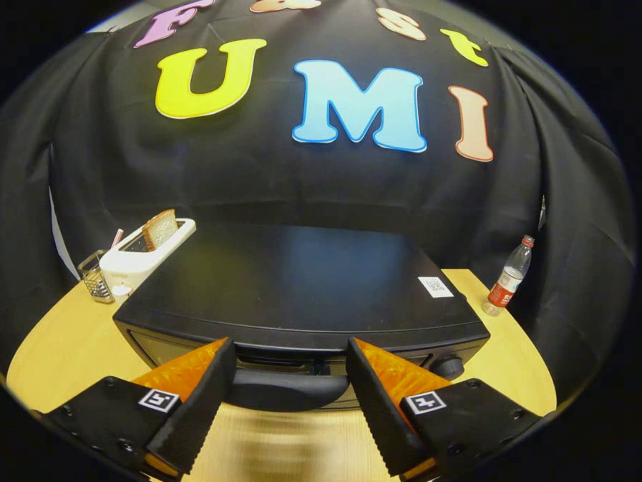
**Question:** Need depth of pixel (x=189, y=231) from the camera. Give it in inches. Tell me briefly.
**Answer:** The distance from the camera to pixel (x=189, y=231) is 15.0 inches.

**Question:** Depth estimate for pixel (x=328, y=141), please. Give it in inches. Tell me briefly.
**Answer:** From where the picture was taken, pixel (x=328, y=141) is about 19.8 inches away.

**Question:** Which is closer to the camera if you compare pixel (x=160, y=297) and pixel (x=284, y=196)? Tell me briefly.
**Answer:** Of pixel (x=160, y=297) and pixel (x=284, y=196), the one in front from the camera's view is pixel (x=160, y=297).

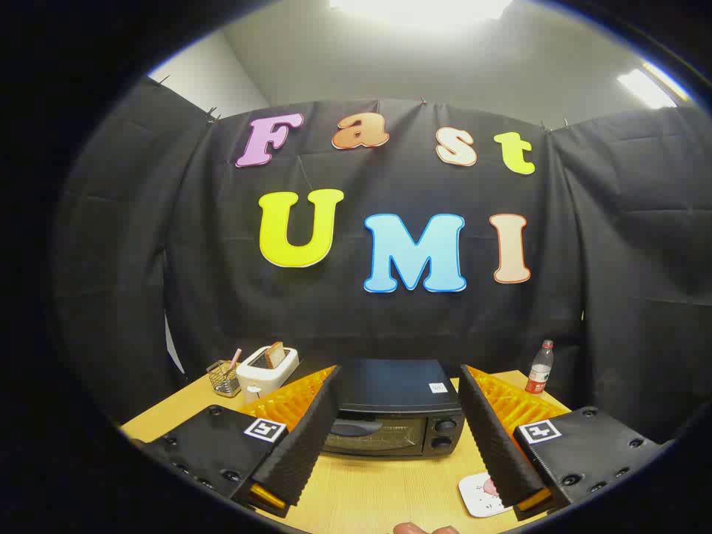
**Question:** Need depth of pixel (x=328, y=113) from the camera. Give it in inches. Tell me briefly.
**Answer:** The distance from the camera to pixel (x=328, y=113) is 34.2 inches.

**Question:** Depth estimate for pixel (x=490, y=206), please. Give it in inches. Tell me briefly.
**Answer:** From where the picture was taken, pixel (x=490, y=206) is about 30.3 inches away.

